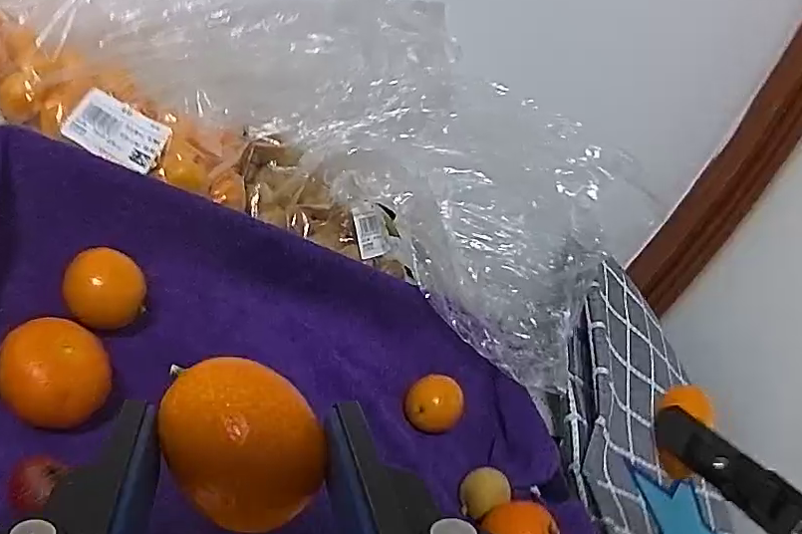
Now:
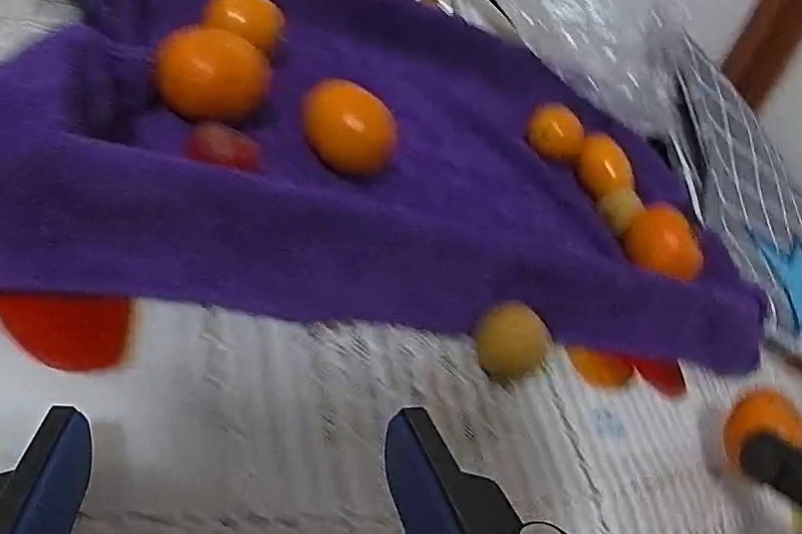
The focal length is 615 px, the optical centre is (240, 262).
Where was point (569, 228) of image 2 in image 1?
hidden
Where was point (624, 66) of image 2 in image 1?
[525, 302]
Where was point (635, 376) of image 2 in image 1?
out of view
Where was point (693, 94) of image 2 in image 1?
[597, 322]
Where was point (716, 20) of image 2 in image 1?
[638, 217]
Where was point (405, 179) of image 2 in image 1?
hidden
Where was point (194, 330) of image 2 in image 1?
out of view
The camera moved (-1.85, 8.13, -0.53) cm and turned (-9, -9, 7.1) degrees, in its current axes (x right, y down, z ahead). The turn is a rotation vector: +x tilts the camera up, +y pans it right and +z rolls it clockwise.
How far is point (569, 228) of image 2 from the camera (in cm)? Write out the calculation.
Match in image 1: hidden, so can't triangulate
Estimated depth ≈ 26.7 cm
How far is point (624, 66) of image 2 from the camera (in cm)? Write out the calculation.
Match in image 1: (525, 302)
Lens distortion: too large to triangulate
Estimated depth ≈ 35.9 cm
